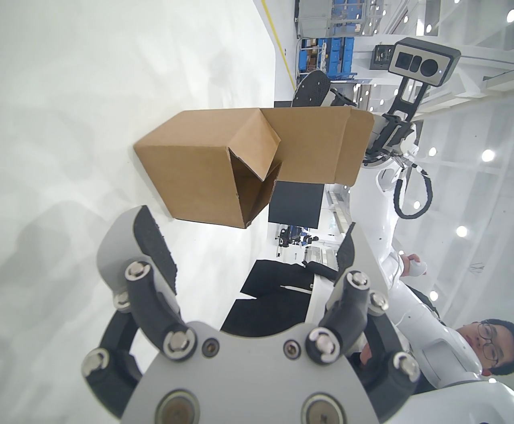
Before I do anything, I need to know how wide the brown corrugated-cardboard carton is. Round it. Roughly 9cm
Find the depth of the brown corrugated-cardboard carton. Round it. Roughly 14cm
How much length does the brown corrugated-cardboard carton have? Round it. Roughly 19cm
